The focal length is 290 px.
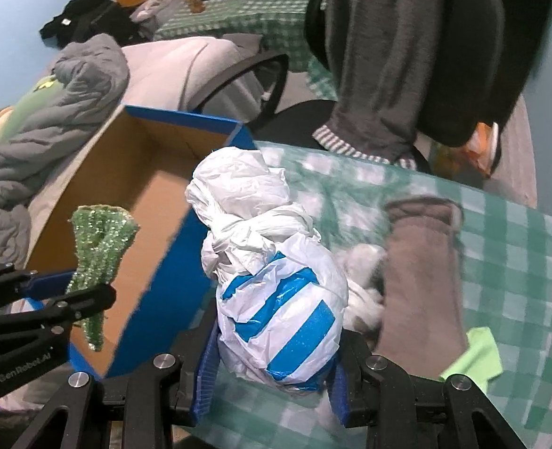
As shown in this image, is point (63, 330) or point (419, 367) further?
point (419, 367)

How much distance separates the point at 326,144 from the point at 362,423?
2.055ft

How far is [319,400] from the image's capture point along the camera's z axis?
0.253m

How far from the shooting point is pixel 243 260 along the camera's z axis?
9.3 centimetres

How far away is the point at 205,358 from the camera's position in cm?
8.1

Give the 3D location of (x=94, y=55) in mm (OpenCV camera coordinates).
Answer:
(-826, -792, 980)

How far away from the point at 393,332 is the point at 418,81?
1.506 feet

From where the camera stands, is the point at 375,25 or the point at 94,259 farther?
the point at 375,25

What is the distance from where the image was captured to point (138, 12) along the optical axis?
60.54 inches

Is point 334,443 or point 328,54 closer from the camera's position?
point 334,443

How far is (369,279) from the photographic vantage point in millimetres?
259

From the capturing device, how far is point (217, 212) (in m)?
0.104

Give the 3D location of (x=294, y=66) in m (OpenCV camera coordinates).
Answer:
(0.105, -0.888, 1.463)

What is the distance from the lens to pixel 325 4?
48.5cm

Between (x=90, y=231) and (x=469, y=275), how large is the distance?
1.178 ft

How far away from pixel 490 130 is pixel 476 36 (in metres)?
0.496

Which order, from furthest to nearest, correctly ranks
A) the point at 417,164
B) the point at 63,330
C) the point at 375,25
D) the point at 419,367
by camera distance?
the point at 417,164, the point at 375,25, the point at 419,367, the point at 63,330

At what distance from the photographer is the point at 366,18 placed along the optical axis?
439mm

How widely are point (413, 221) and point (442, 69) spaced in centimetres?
35.5

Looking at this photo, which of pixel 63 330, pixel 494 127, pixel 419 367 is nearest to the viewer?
pixel 63 330

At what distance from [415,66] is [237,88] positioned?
0.900m

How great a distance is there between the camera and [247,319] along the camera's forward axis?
0.086 meters

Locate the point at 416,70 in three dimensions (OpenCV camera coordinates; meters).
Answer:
(0.262, -0.288, 0.440)
